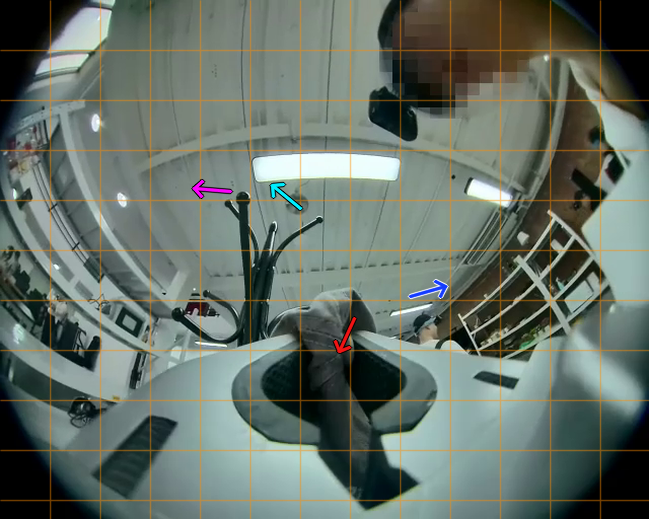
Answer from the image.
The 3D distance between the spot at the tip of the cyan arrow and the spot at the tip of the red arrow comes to 1.63 meters.
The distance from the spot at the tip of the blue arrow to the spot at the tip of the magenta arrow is 5.28 meters.
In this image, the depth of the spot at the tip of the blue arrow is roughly 3.42 meters.
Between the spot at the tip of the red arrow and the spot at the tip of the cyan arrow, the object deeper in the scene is the spot at the tip of the cyan arrow.
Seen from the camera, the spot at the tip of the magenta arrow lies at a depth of 1.25 meters.
